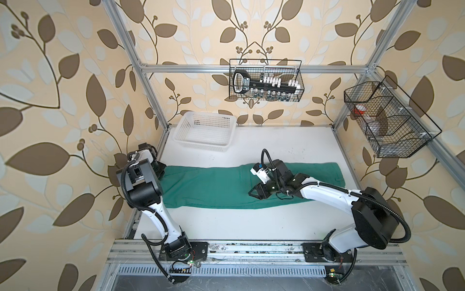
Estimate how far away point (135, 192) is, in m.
0.523
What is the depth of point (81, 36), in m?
0.625
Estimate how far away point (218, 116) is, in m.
1.166
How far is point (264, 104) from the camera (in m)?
1.133
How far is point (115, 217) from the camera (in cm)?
79.0
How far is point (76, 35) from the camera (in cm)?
60.4
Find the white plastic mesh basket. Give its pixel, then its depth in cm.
(213, 132), 119.2 cm
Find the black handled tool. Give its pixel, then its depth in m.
(242, 84), 0.870 m
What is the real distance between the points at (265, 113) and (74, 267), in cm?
112.5
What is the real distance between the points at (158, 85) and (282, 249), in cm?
105.7
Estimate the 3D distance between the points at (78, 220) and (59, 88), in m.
0.437
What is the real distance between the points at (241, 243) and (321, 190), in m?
0.448
